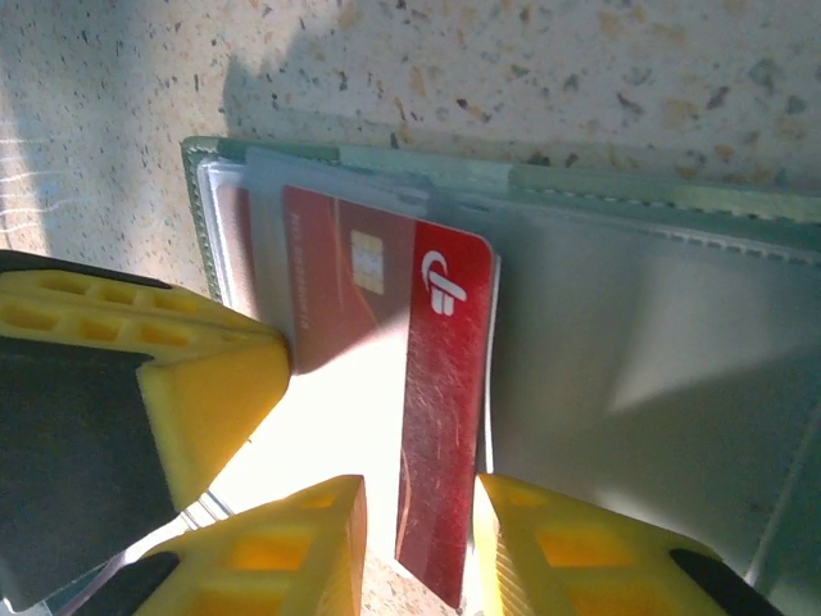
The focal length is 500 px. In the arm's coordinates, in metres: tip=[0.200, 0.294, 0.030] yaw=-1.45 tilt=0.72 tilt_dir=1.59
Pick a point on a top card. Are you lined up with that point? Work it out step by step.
Top card: at (441, 385)
Spot straight below the gripper: (450, 473)
Error right in the picture ≈ -0.003 m
Error up in the picture ≈ 0.018 m
Picture right, in the arm's axes = (cos(yaw), sin(yaw)) = (cos(-1.45), sin(-1.45)) = (0.121, -0.993)
Picture up, in the arm's axes = (-sin(yaw), cos(yaw)) = (0.993, 0.121)
Move = error right * picture right + error up * picture up = -0.003 * (0.121, -0.993) + 0.018 * (0.993, 0.121) = (0.018, 0.005) m
Goal = tip + move = (0.200, 0.294) + (0.018, 0.005) = (0.218, 0.299) m
Length of the move = sqrt(0.018^2 + 0.005^2) = 0.019 m
Lined up (within 0.02 m)? 0.019 < 0.02, so yes
